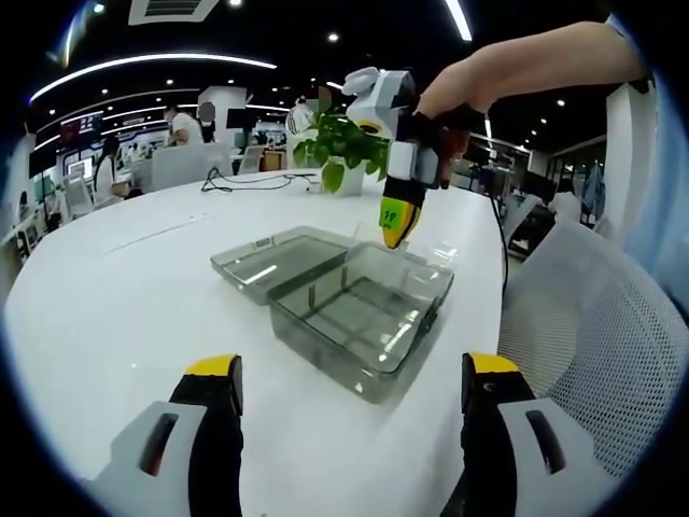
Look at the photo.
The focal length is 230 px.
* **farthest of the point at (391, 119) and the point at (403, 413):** The point at (391, 119)
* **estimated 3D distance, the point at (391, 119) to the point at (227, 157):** 45.0 inches
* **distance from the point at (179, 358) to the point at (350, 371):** 5.8 inches
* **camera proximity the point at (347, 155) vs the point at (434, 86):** The point at (434, 86)
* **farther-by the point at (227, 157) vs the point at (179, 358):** 34.1 inches
